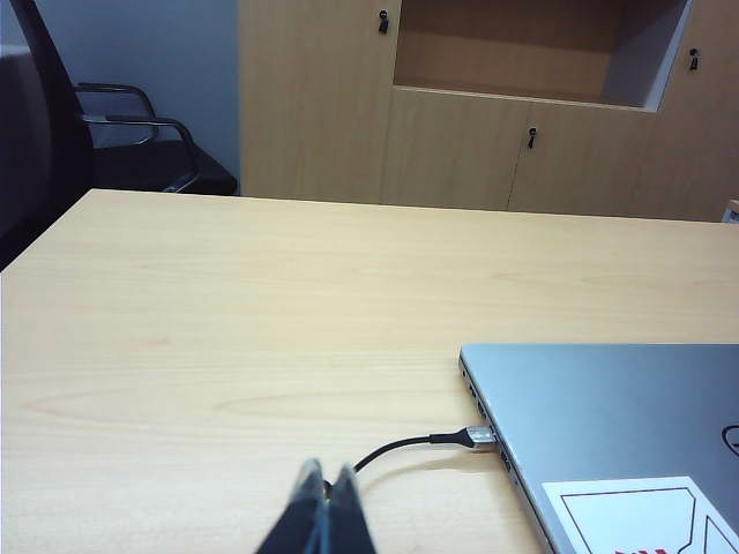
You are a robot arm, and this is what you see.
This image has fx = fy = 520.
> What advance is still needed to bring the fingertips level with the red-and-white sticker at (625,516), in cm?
About 11.4 cm.
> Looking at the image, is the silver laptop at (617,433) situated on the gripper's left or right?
Right.
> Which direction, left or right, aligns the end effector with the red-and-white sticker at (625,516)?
Right.
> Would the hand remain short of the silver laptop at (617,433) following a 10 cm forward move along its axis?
Yes.
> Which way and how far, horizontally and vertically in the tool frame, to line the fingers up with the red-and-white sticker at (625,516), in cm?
Right by 13.4 cm, down by 15.8 cm.
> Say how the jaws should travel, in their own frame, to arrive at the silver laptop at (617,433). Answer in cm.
Right by 15.5 cm, down by 16.3 cm, forward by 17.6 cm.
